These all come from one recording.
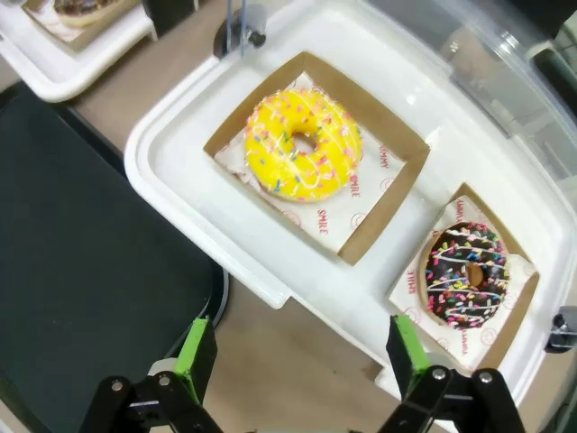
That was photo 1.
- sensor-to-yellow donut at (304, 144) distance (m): 0.26
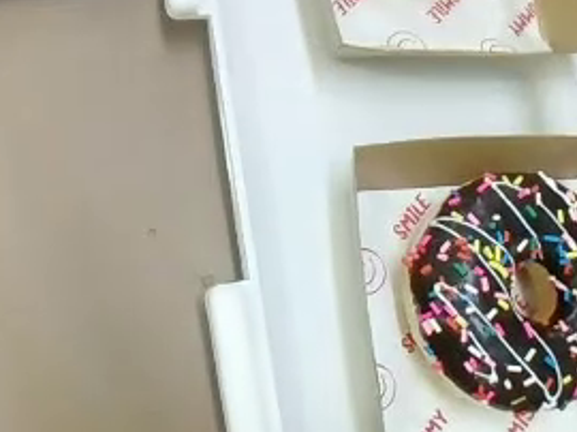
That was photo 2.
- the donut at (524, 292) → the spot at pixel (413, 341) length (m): 0.05
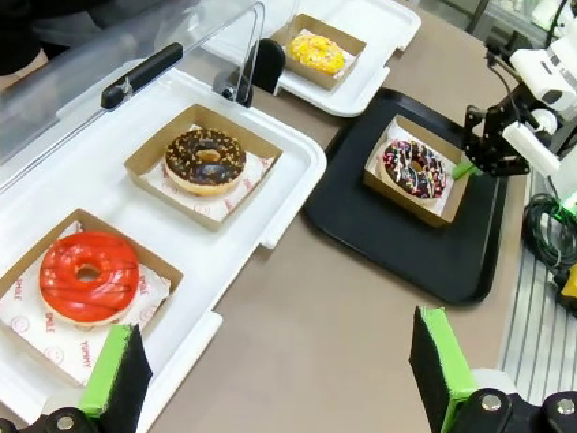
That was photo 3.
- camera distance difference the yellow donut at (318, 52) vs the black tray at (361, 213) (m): 0.14
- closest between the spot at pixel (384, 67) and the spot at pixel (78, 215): spot at pixel (78, 215)
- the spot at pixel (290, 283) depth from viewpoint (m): 0.52
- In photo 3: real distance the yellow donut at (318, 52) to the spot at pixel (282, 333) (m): 0.47
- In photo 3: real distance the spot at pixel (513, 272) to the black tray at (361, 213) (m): 0.23
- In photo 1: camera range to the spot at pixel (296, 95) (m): 0.24
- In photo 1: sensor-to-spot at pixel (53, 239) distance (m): 0.23
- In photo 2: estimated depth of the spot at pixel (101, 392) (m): 0.27
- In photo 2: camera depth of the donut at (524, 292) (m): 0.27
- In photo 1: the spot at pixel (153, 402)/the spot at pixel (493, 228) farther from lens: spot at pixel (493, 228)
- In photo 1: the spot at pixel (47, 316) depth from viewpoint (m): 0.22
